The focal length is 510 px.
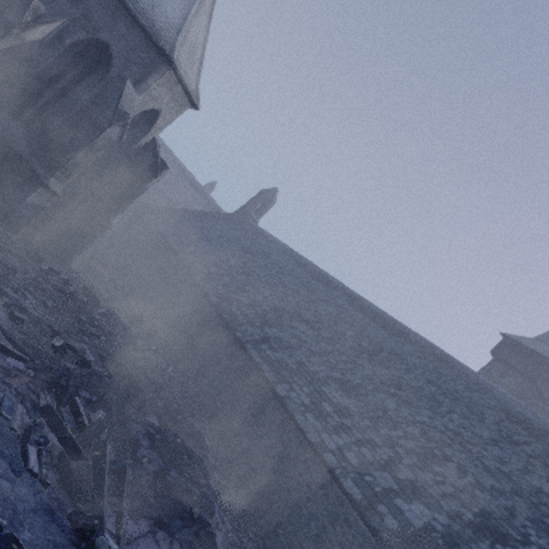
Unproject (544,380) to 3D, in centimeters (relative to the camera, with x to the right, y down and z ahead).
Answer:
(1728, 677, 3167)

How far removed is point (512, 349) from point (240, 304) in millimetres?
19953

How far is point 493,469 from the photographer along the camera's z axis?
47.1 ft

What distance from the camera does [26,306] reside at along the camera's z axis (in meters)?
12.6

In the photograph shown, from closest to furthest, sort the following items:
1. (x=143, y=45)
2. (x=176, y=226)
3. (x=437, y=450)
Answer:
(x=437, y=450)
(x=143, y=45)
(x=176, y=226)

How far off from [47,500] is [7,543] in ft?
5.57

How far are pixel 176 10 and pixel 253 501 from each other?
50.3ft

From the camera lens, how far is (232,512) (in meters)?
13.3

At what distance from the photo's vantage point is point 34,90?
1575cm

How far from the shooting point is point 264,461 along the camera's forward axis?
611 inches

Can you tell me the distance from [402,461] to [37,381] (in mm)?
9753

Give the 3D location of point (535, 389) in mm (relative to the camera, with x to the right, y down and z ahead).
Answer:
(16987, 7525, 32289)

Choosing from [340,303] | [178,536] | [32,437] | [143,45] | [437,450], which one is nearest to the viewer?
[32,437]

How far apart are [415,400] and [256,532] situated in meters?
7.43

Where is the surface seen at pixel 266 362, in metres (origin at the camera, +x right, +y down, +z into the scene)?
(-0.25, 3.36, 19.29)

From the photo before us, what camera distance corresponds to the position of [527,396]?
32.2m

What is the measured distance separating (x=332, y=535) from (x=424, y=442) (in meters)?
4.53

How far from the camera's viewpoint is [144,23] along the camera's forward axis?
619 inches

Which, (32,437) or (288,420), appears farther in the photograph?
(288,420)

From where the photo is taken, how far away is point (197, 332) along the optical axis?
24083 mm

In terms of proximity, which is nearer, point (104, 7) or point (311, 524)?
point (311, 524)

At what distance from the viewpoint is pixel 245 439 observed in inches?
660
